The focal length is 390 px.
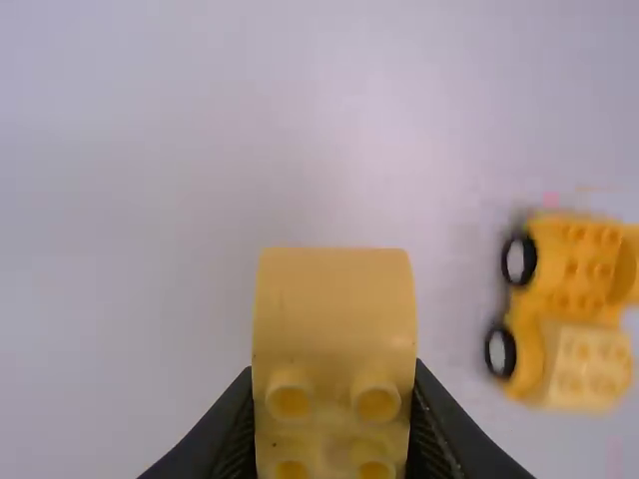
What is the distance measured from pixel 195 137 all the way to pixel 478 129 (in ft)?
0.454

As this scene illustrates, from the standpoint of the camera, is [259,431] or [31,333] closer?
[259,431]

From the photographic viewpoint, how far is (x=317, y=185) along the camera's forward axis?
0.636 ft

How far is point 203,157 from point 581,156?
188 mm

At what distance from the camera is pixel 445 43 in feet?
0.600

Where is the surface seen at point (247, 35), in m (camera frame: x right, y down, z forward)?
(-0.038, -0.097, 0.181)

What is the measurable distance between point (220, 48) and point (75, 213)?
0.109 meters

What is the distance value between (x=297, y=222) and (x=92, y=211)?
0.339ft

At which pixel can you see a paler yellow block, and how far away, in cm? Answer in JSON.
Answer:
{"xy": [588, 364], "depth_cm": 17.0}

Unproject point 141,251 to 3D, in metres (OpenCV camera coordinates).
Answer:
(-0.096, 0.004, 0.199)

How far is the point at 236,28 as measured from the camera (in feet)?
0.593

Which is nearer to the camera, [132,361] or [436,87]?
[436,87]

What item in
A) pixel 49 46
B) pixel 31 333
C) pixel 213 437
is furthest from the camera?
pixel 31 333

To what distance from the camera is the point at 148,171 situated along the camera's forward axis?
0.192 metres

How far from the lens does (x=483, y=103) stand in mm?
188

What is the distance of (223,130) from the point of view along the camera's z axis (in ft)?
0.619

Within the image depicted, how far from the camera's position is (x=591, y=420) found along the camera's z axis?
0.718ft

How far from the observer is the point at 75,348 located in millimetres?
207
